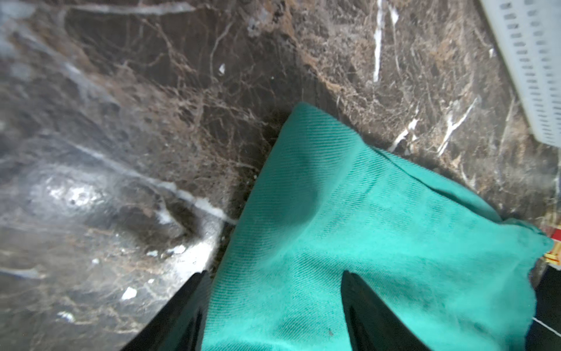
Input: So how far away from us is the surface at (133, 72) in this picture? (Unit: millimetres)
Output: 85 mm
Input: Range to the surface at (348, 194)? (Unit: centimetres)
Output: 13.8 cm
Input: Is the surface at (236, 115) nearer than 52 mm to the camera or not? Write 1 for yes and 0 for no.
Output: 0
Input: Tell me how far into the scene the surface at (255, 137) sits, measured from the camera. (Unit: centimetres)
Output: 11.3 cm
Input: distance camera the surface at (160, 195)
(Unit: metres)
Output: 0.099 m
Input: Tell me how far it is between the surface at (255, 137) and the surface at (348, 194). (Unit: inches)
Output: 3.0 in
